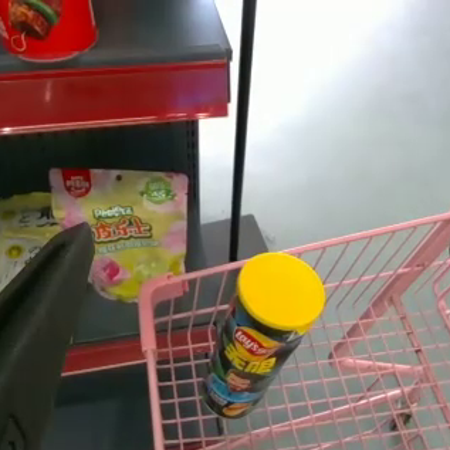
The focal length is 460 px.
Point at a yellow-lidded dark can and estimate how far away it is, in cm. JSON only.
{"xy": [281, 297], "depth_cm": 34.2}
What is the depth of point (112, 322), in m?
0.661
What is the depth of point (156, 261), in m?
0.633
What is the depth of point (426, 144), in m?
1.705
